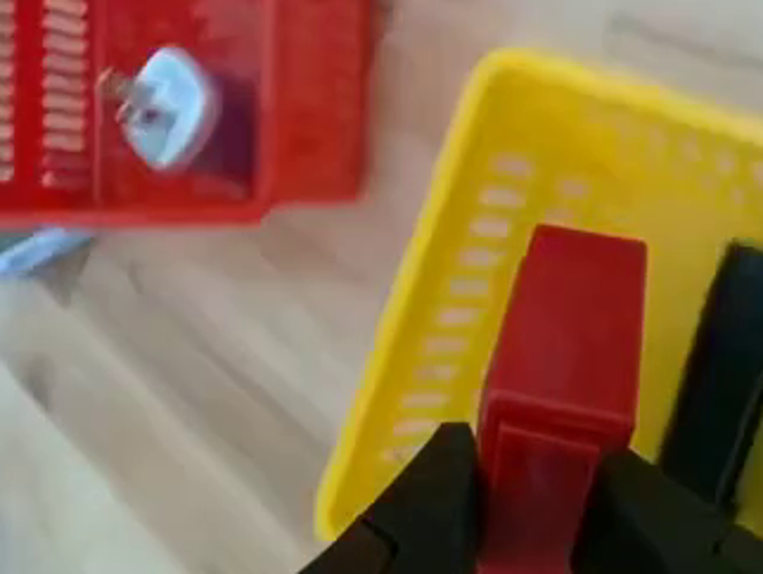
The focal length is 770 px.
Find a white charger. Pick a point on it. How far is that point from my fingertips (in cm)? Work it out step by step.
Where the fingertips would meet: at (526, 457), depth ≈ 10.9 cm
White charger: at (167, 110), depth ≈ 21.8 cm
Forward = object depth - fingertip depth = 21.8 - 10.9 = 10.9 cm
Right of the fingertips ≈ -9.2 cm
Down from the fingertips ≈ -8.0 cm
Total distance = sqrt(forward^2 + right^2 + down^2) = sqrt(10.9^2 + (-9.2)^2 + (-8.0)^2) = 16.4 cm
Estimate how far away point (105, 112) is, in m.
0.288
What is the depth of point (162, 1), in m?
0.271
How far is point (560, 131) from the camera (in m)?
0.166
